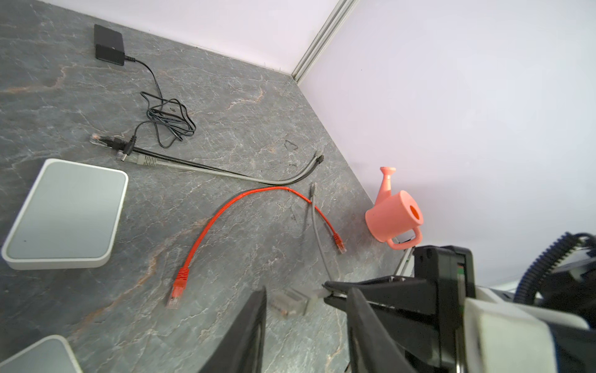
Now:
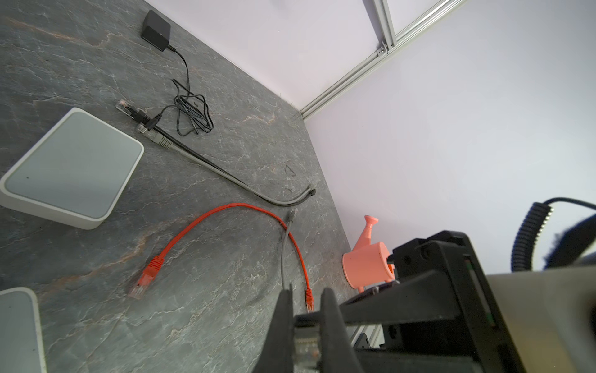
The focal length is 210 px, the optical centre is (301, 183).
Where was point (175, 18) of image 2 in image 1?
[127, 22]
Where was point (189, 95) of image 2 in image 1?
[163, 103]
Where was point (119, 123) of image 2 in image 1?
[100, 158]
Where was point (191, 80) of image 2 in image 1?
[161, 86]
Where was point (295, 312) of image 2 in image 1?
[322, 282]
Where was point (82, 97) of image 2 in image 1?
[56, 144]
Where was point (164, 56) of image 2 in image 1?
[126, 69]
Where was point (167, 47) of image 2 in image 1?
[125, 59]
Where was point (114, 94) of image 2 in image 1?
[86, 130]
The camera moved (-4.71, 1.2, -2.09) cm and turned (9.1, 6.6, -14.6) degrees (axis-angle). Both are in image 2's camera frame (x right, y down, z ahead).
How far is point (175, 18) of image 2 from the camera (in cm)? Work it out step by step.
Match in image 1: (127, 22)
Lens distortion: small, but non-square pixels can throw off triangulation
Depth by eye ≈ 45.4 cm
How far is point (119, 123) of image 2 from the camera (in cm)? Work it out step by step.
Match in image 1: (100, 158)
Lens distortion: small
With the camera's turn undone = (100, 158) rotated by (-9.1, -6.6, 14.6) degrees = (65, 132)
Disparity in x = 65 - 119 = -54 px
Pixels from centre = 65 - 301 = -236 px
Depth = (focal length · move right - pixels from centre · move ahead) / disparity = (210 · (-4.71) - (-236) · (-2.09)) / (-54) = (-989.1 - 493.24) / (-54) = -1482.34 / (-54) = 27.5 cm
